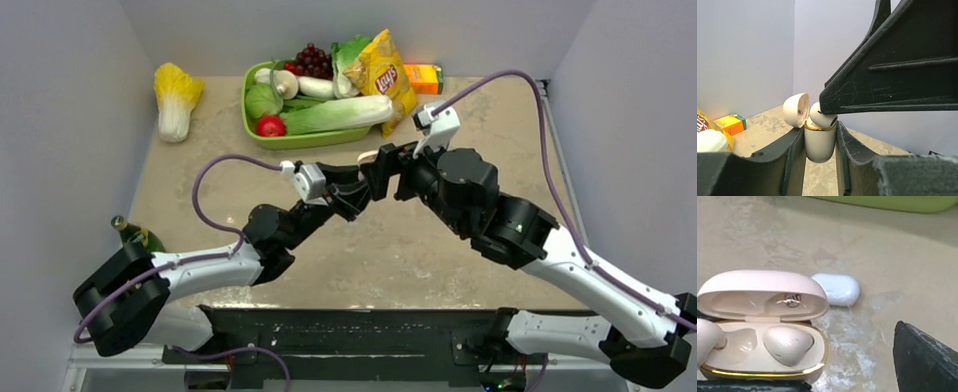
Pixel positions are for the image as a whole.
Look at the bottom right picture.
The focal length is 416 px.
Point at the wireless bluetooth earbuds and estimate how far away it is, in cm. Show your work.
Pixel: (789, 343)
Endpoints: (769, 328), (803, 355)
Size in the image = √((803 - 769)² + (355 - 328)²) = 43 px
Physical size ≈ 1.7 cm
Depth = focal length × physical size / size in the image = 416 × 1.7 / 43 = 16.4 cm
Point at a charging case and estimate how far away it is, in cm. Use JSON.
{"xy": [762, 362], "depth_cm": 16.1}
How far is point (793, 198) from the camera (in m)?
0.613
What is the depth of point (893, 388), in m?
0.463
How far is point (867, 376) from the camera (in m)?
0.475
